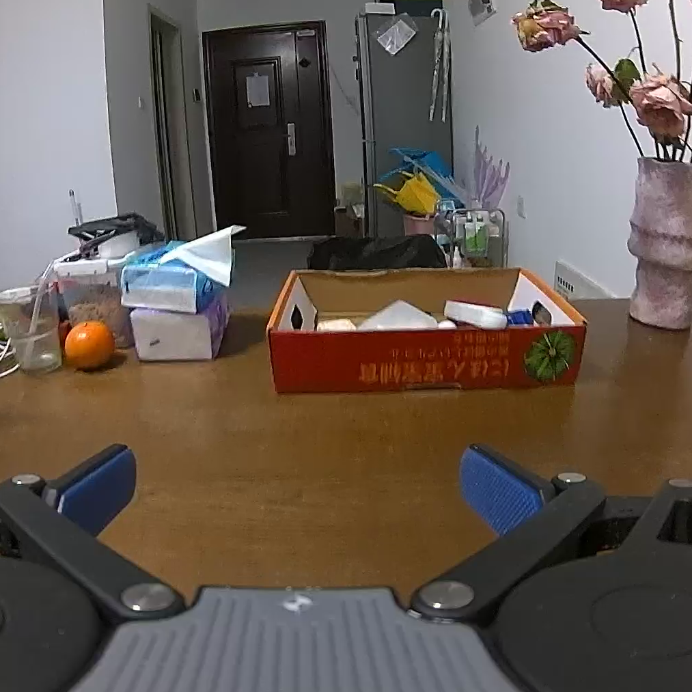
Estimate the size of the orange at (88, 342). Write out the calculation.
True size ~ 6.2 cm
Edges: (86, 321), (92, 371)
Size in pixels = sqrt((92 - 86)**2 + (371 - 321)**2) = 50 px
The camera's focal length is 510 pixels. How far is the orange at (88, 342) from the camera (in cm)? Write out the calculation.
Distance from the camera = focal length * true size / size in pixels = 510 * 6.2 / 50 = 63.2 cm
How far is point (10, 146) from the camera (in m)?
2.59
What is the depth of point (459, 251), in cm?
212.3
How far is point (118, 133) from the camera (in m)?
2.73
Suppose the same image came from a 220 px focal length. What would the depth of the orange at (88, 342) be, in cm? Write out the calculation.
Distance from the camera = focal length * true size / size in pixels = 220 * 6.2 / 50 = 27.3 cm
